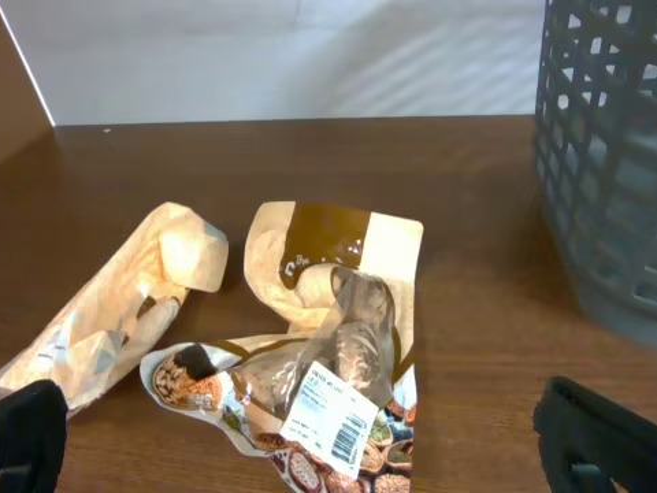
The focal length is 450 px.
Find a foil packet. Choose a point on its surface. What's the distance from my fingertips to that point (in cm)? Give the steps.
Where the fingertips would meet: at (313, 404), depth ≈ 9.5 cm
Foil packet: at (101, 333), depth ≈ 25.0 cm
Ahead = object depth - fingertip depth = 25.0 - 9.5 = 15.5 cm
Right of the fingertips ≈ -12.1 cm
Down from the fingertips ≈ 1.5 cm
Distance = sqrt(ahead^2 + right^2 + down^2) = sqrt(15.5^2 + (-12.1)^2 + 1.5^2) = 19.7 cm
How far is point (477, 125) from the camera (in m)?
0.56
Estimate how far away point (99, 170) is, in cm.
55.1
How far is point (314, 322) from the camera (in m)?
0.28
